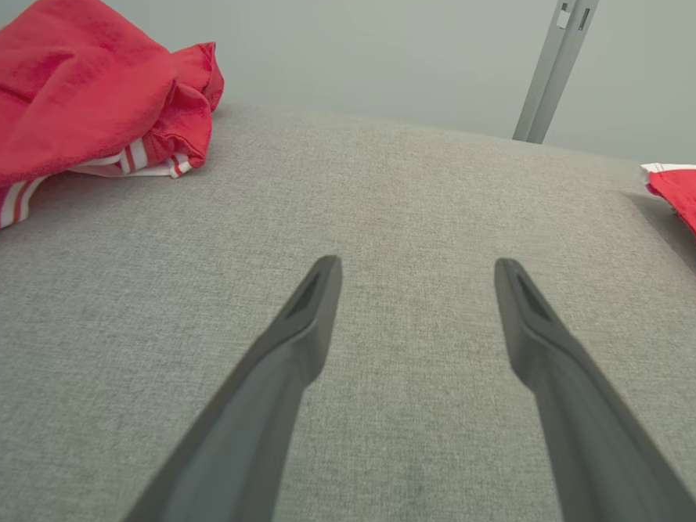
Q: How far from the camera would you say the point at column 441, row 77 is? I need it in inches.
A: 26.8
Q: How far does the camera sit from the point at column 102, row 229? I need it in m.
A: 0.250
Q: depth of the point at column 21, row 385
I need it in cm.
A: 18.1
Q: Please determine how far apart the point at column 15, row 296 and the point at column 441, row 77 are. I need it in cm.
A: 68.3
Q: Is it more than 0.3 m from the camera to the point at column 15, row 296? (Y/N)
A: N
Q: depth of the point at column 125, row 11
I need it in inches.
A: 26.9
